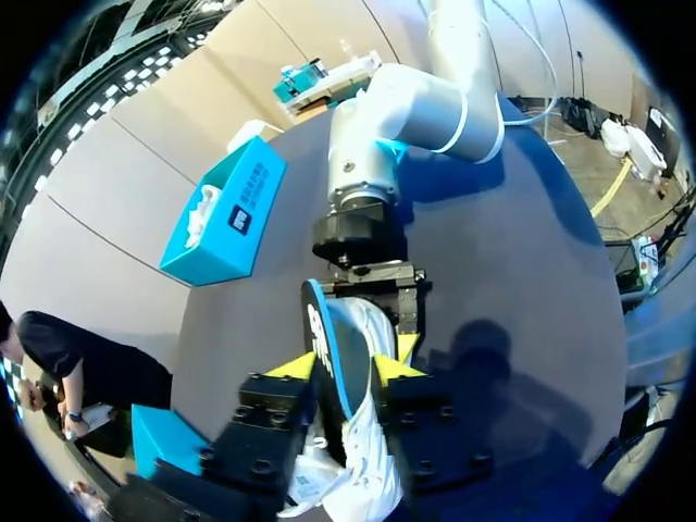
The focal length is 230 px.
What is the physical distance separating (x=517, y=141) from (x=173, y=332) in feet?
6.086

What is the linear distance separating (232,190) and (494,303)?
52.3cm

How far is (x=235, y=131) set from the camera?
194.4 centimetres

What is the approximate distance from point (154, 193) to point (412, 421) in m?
1.903

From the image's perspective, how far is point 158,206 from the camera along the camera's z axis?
1.209m

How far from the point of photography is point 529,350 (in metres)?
0.182

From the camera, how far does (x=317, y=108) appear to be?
1448mm

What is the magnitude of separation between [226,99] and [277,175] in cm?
224.4

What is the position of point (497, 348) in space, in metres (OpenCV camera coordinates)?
(0.169, 0.092, 0.204)

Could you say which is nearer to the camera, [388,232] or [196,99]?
[388,232]

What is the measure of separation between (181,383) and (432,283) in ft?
2.188

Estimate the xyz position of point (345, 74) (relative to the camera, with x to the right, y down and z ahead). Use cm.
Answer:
(-0.5, -126.5, 112.5)

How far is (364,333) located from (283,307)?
0.746 ft

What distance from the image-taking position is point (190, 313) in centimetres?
55.7

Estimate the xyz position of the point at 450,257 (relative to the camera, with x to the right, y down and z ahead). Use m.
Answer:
(0.138, -0.012, 0.281)

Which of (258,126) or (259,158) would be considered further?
(258,126)

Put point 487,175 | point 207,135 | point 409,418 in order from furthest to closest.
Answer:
point 207,135, point 487,175, point 409,418

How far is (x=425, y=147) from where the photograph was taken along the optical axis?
241 millimetres

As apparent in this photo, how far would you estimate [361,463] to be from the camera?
13.2 cm

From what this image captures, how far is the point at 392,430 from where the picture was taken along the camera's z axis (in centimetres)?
6.2

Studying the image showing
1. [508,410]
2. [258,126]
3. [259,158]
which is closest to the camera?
[508,410]

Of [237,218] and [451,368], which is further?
[237,218]

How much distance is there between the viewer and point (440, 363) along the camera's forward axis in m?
0.230
